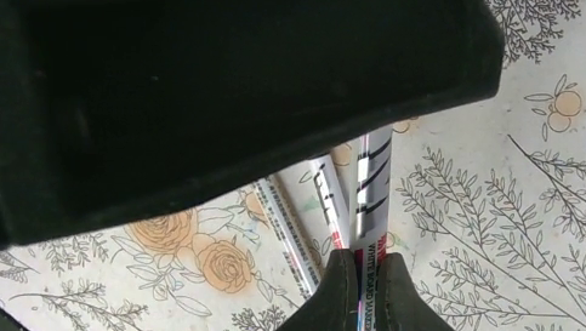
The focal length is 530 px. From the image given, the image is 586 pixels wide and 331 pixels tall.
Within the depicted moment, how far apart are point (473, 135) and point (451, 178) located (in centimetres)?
2.0

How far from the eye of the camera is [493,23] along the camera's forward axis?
0.299 feet

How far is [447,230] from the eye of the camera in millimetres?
217

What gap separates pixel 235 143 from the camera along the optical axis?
7.1cm

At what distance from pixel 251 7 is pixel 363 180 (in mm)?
68

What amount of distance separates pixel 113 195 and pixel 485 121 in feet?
0.565

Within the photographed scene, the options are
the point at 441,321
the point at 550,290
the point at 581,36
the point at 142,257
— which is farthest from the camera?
the point at 142,257

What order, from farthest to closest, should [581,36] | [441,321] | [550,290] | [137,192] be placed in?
[550,290], [581,36], [441,321], [137,192]

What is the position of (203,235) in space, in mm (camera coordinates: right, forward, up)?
(-42, 261, -34)

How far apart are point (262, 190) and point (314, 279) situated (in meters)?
0.047

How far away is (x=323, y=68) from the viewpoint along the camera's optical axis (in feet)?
0.260

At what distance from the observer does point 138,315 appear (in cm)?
28.5

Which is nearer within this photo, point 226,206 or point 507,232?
point 507,232

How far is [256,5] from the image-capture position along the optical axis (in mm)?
71

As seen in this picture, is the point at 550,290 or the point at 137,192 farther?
the point at 550,290

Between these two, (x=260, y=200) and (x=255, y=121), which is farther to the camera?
(x=260, y=200)

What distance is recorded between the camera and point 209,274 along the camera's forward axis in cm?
26.4

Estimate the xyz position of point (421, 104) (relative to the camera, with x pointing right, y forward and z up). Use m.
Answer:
(0.022, 0.089, 0.010)

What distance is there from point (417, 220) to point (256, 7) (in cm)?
16.7

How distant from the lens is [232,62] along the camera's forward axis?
72mm

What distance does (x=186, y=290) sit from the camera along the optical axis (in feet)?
0.889

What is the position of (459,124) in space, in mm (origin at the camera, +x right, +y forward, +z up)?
(67, 207, 17)
